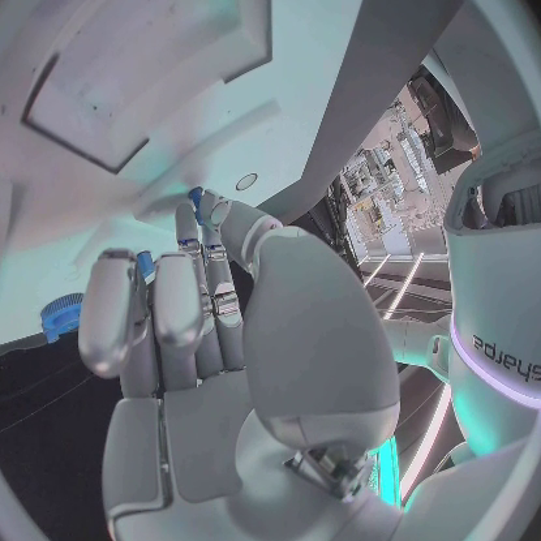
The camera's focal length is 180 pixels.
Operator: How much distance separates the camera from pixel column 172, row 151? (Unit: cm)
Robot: roughly 7.2 cm
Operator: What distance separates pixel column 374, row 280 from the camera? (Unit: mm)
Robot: roughly 3957 mm
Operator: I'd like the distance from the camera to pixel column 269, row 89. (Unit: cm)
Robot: roughly 7.5 cm
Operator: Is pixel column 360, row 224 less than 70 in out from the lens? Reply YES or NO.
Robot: NO
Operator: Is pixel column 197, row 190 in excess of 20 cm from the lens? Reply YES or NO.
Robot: NO
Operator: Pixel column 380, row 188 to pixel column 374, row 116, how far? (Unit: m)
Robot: roughly 3.342 m
